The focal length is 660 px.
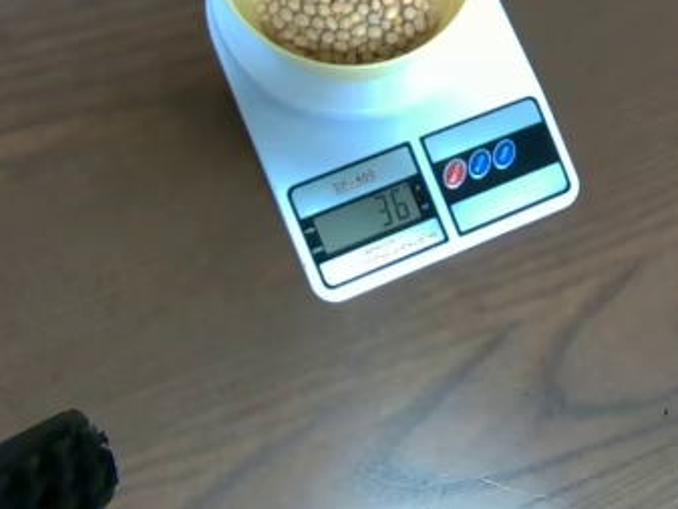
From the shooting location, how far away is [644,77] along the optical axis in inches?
14.12

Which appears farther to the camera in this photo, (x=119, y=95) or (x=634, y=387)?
(x=119, y=95)

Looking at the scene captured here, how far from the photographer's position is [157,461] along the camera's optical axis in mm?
333

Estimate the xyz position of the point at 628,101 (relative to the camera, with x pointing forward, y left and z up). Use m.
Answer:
(0.357, -0.167, 0.088)

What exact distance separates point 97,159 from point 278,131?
0.099 metres

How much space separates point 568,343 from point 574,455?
0.189ft

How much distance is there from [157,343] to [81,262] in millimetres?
57

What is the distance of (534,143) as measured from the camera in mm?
333

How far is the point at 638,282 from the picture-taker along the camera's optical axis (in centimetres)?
34.1

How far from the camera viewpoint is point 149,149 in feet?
1.170

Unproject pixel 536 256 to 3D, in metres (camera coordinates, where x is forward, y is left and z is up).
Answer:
(0.344, -0.107, -0.001)

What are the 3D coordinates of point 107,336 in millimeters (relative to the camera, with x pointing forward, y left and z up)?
(343, 113, -41)

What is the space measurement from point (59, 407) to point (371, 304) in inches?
6.26

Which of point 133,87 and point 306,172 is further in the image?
point 133,87

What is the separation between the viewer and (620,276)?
1.122ft

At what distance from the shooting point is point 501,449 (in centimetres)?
33.0

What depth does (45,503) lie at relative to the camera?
8.9 cm

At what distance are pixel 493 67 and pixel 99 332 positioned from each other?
0.796ft

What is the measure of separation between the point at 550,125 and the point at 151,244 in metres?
0.216

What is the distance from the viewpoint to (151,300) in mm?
345
